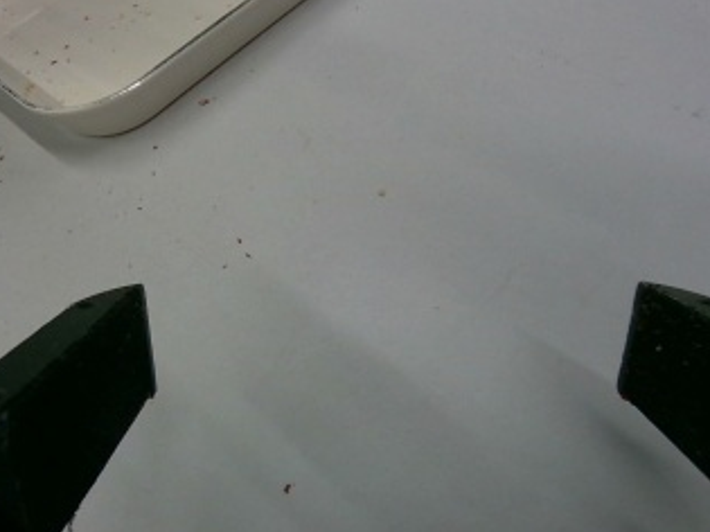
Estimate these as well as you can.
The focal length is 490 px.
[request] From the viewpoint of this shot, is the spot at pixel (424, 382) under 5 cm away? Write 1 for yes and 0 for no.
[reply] 0
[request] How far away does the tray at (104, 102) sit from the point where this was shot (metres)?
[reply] approximately 0.155 m
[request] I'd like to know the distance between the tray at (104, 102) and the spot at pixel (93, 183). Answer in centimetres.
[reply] approximately 2.7 cm
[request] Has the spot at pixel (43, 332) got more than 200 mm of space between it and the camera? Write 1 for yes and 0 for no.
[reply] 0
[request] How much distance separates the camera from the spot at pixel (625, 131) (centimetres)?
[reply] approximately 14.8 cm
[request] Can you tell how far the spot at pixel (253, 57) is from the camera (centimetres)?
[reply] approximately 18.7 cm
